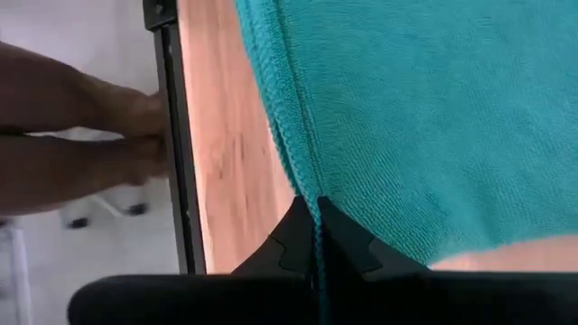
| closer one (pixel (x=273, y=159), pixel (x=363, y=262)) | Pixel (x=363, y=262). |
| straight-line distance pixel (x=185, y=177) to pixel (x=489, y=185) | 15.5 centimetres. |
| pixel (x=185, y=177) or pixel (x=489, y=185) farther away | Pixel (x=185, y=177). |
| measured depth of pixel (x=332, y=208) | 9.4 centimetres. |
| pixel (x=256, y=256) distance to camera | 6.4 centimetres. |
